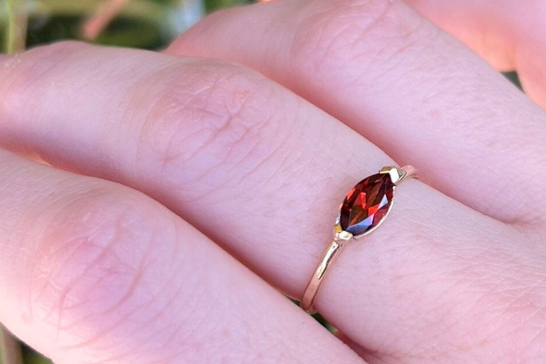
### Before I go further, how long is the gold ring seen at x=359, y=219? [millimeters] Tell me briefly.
around 19 millimetres

